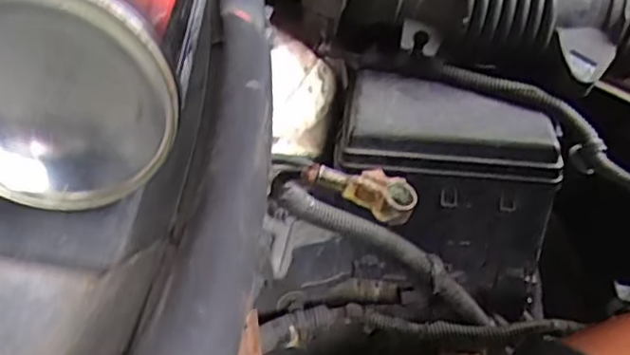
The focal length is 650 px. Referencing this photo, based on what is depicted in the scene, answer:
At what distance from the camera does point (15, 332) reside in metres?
0.153

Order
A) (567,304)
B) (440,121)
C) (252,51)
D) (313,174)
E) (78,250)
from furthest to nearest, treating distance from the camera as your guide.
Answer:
1. (567,304)
2. (440,121)
3. (313,174)
4. (252,51)
5. (78,250)

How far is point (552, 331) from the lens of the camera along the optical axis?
44.8 centimetres

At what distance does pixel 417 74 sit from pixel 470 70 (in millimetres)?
37

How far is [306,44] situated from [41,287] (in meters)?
0.343

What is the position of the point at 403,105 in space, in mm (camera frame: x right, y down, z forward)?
(59, -48, 433)

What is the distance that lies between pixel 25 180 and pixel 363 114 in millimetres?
271

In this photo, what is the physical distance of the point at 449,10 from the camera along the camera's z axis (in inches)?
17.28

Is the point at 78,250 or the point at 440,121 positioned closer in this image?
the point at 78,250

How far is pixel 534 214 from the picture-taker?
0.420 meters

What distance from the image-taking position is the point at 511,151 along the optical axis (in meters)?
0.401

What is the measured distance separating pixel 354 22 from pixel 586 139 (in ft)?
0.581

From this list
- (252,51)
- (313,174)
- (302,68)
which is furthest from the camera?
(302,68)

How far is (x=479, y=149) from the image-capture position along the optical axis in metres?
0.402

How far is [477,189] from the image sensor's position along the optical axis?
16.22 inches

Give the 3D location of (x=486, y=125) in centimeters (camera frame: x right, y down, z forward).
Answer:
(10.9, -3.3, 41.0)

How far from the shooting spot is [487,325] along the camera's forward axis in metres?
0.452

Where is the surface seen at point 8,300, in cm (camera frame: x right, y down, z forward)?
(-7.6, 3.1, 16.1)

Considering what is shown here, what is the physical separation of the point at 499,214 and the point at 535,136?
0.182 feet

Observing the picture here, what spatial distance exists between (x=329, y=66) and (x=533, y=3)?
152mm

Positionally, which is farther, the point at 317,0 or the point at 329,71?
the point at 329,71

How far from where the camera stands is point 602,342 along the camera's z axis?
1.077ft
